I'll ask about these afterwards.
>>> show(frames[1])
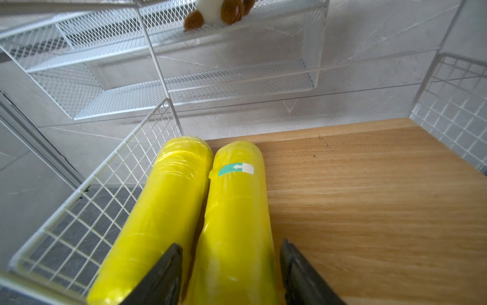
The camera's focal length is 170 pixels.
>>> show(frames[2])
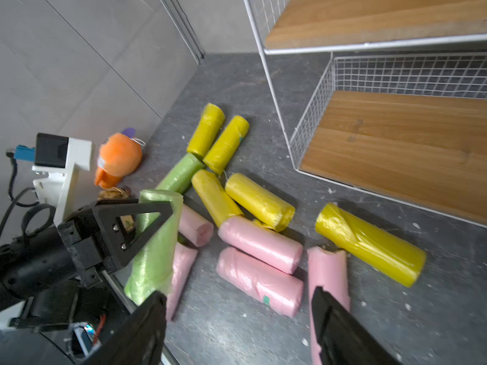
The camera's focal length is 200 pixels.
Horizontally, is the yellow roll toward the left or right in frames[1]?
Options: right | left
left
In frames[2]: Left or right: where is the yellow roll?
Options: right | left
right
